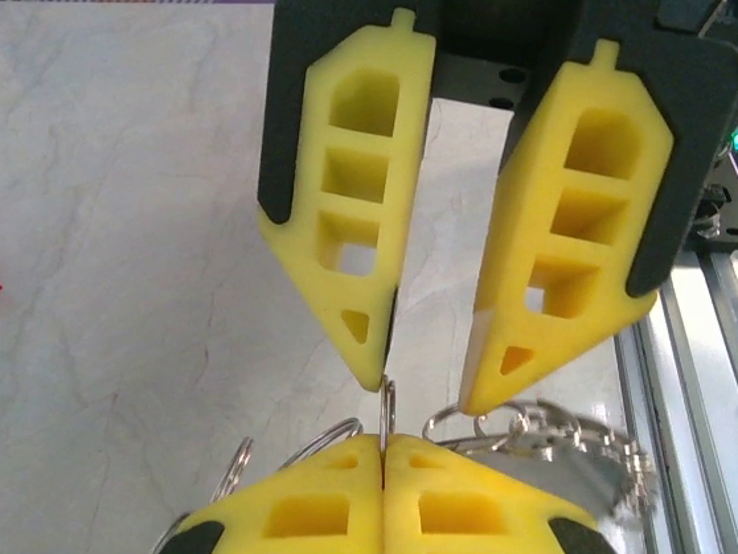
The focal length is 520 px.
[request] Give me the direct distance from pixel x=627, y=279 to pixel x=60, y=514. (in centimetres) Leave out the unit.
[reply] 28.7
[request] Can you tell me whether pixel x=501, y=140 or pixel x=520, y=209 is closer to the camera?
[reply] pixel x=520, y=209
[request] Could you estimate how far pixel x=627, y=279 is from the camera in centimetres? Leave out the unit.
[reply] 8.3
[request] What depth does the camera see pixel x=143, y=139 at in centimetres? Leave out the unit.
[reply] 44.4
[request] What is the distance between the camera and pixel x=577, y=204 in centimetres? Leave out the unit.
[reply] 8.5
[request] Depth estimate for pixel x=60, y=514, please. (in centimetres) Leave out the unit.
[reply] 25.9
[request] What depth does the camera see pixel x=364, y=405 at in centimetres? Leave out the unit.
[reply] 28.3
